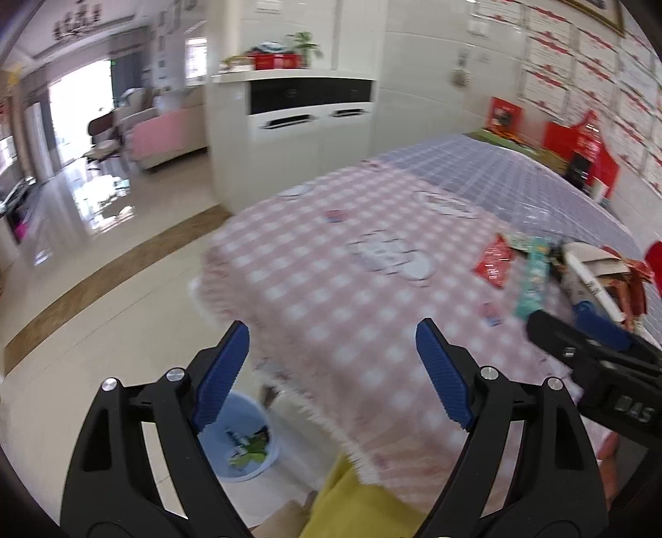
Estimate the distance that separates the blue bin at [248, 438] and the point at [262, 351]. In centimetres, please.
Just about 59.4 cm.
how far away is the point at [177, 87] from the point at [113, 274]
In centimetres, please.
Roughly 305.6 cm in a straight line.
How far away from the viewer does the blue bin at [248, 438] sit, in centimetres?
Estimated at 61.7 cm.
How far from the camera would you say the point at [177, 87] is, in centimetres?
Estimated at 253.6 cm.
Can you tell me which is farther away, the point at [262, 351] or the point at [386, 161]?
It would be the point at [386, 161].
From where this photo was taken, how far away is the point at [341, 121], in centimetres?
Looks like 128.3 cm.
Depth to the point at [113, 274], please. In centimetres, please.
Maybe 106.0 cm.
